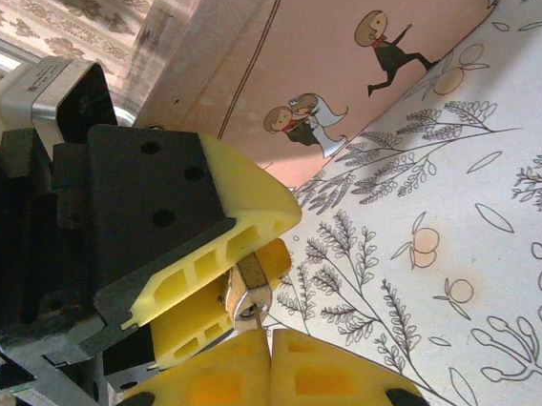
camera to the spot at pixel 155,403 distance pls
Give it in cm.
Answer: 6.0 cm from the camera.
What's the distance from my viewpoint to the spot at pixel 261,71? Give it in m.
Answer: Roughly 0.132 m from the viewpoint.
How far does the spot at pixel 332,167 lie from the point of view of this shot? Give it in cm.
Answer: Roughly 17.6 cm.
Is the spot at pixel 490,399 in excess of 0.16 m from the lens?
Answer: nope
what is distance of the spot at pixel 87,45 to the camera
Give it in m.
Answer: The spot at pixel 87,45 sits about 0.679 m away.
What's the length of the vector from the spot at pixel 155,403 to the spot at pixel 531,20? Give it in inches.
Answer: My estimate is 5.8 in.
